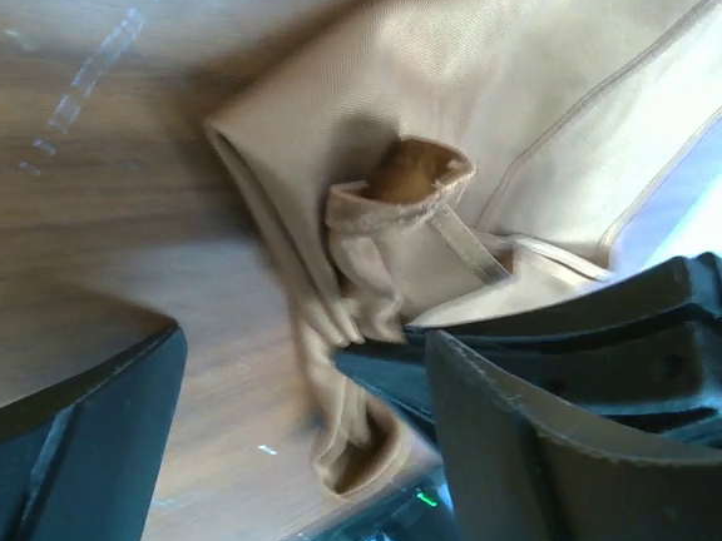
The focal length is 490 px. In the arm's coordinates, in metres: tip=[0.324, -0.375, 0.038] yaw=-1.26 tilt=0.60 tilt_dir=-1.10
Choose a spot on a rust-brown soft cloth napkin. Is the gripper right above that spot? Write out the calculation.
Rust-brown soft cloth napkin: pixel (567, 69)
Going straight down, the gripper lands at: (264, 292)
Gap right in the image: about 0.130 m
Gap up in the image: about 0.048 m
Image right, in the arm's axes = (cos(yaw), sin(yaw)) = (cos(-1.26), sin(-1.26)) = (0.306, -0.952)
Image up, in the arm's axes = (-sin(yaw), cos(yaw)) = (0.952, 0.306)
Move = gap right * image right + gap up * image up = 0.130 * (0.306, -0.952) + 0.048 * (0.952, 0.306) = (0.085, -0.109) m
Target = tip + move = (0.324, -0.375) + (0.085, -0.109) = (0.409, -0.484) m
Distance to move = sqrt(0.085^2 + (-0.109)^2) = 0.138 m
Lined up (within 0.02 m)? 0.138 >= 0.02, so no
